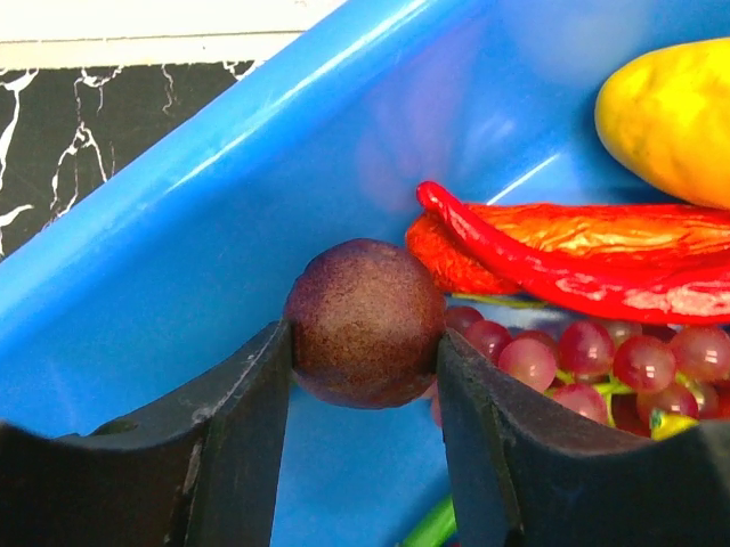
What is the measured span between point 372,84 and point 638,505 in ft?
0.313

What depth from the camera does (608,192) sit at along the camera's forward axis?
0.207 m

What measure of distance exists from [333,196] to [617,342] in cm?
10.5

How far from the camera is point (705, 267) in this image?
15.1 cm

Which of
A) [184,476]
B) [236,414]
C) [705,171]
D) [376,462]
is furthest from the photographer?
[376,462]

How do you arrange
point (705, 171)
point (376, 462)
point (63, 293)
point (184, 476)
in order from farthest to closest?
point (376, 462)
point (705, 171)
point (63, 293)
point (184, 476)

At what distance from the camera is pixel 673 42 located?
0.561 feet

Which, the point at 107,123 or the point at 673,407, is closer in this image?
the point at 673,407

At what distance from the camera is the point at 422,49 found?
0.360 ft

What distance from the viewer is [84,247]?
0.358ft

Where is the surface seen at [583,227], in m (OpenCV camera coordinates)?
(0.078, -0.016, 0.174)

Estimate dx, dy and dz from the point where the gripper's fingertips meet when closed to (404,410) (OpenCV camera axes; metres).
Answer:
(0.017, 0.039, 0.063)

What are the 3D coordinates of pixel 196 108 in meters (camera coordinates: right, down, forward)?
(-0.084, -0.083, 0.249)

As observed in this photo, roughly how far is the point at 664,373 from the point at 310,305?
0.371 feet

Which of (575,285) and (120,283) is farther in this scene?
(575,285)

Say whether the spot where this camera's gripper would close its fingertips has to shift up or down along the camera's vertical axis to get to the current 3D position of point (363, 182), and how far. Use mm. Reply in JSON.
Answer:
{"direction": "up", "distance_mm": 47}

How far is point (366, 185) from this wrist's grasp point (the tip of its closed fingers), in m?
0.047

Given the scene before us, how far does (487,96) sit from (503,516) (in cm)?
11.9

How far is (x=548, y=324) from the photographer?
7.71 inches

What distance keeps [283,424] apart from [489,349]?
0.077 meters

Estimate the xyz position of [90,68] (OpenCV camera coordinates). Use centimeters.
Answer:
(-14.5, -10.8, 26.0)

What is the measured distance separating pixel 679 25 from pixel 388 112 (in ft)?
0.372

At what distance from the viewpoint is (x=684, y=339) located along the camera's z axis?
155 millimetres

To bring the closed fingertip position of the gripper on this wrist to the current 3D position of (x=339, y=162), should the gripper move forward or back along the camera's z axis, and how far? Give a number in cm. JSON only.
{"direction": "back", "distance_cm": 1.8}

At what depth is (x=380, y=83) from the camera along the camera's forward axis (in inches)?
4.41

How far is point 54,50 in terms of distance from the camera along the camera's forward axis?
0.933 ft

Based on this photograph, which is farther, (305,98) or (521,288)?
(521,288)
